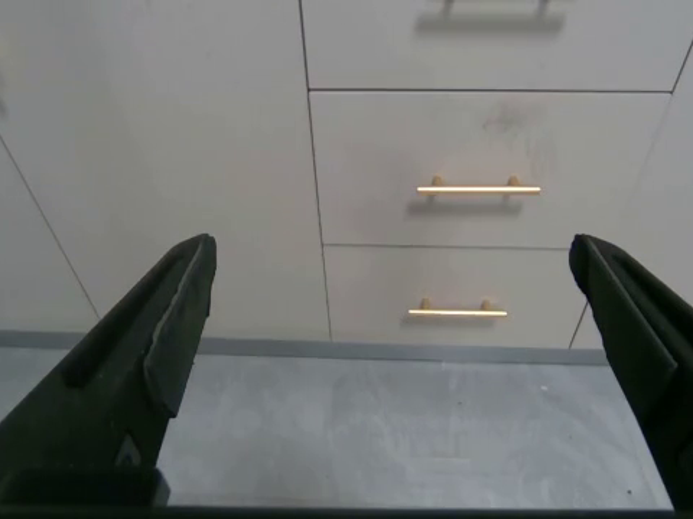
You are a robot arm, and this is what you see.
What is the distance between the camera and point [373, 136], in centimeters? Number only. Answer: 58.1
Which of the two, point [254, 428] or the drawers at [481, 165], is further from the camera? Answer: point [254, 428]
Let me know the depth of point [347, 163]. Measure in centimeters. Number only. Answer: 60.8
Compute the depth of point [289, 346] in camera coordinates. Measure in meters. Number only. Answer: 0.869
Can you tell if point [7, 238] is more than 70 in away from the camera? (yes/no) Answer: No.
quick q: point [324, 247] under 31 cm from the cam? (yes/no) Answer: No.
